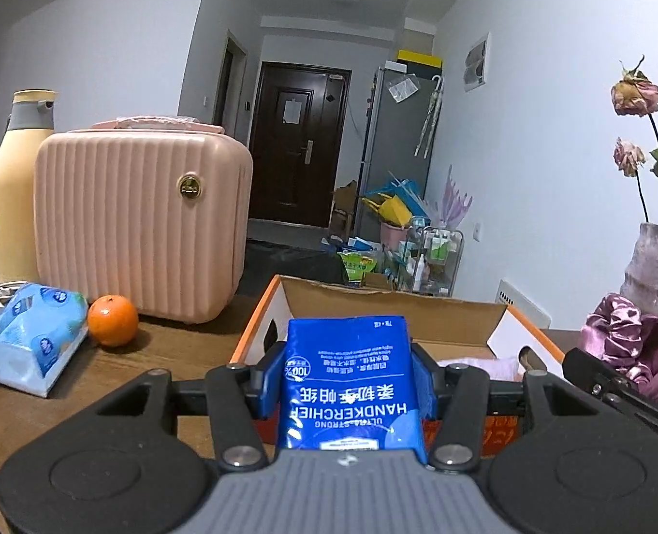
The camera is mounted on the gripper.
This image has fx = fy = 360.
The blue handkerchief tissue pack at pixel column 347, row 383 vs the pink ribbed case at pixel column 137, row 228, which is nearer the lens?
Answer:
blue handkerchief tissue pack
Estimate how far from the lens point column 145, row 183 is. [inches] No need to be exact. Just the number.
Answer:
15
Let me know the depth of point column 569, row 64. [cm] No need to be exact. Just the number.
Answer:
98
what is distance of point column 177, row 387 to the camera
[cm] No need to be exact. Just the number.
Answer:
10
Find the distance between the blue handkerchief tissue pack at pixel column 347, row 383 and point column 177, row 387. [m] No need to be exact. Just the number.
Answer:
0.06
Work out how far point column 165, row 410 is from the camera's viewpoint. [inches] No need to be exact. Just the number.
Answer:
3
